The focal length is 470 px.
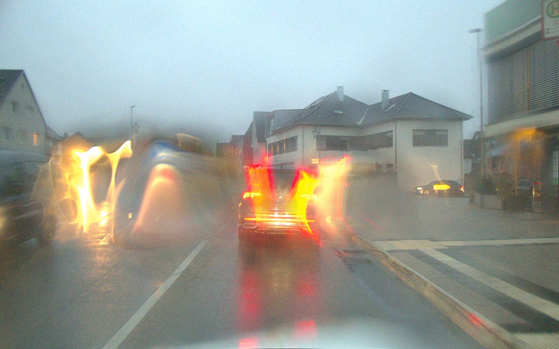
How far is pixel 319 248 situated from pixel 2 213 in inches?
224

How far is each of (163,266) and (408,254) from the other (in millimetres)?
4115

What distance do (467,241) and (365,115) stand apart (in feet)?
167

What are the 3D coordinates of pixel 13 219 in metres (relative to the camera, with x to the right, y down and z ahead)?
(-4.38, 0.74, 7.61)

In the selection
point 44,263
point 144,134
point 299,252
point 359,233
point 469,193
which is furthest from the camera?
point 469,193

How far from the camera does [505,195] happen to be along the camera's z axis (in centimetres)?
1826

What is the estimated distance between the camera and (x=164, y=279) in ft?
22.6

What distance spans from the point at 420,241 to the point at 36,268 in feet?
23.1

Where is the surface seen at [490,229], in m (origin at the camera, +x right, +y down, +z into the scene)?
(4.97, 1.34, 11.32)

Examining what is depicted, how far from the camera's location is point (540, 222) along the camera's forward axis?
12.9 metres

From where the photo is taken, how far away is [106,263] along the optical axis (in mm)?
7789

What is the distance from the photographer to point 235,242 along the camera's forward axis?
9528 mm

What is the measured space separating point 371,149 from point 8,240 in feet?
162

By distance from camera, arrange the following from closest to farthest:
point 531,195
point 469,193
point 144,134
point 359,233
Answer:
point 144,134 → point 359,233 → point 531,195 → point 469,193

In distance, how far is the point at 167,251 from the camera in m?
8.86

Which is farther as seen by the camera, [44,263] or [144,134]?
[144,134]

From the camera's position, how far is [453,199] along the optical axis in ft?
125

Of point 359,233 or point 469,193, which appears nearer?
point 359,233

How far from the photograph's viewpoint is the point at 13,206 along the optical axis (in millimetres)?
8299

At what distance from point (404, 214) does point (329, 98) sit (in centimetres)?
4739

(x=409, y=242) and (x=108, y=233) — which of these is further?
(x=108, y=233)

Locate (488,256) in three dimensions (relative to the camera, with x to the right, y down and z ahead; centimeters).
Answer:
(334, 131, 767)

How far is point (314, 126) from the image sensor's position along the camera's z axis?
55.0 m
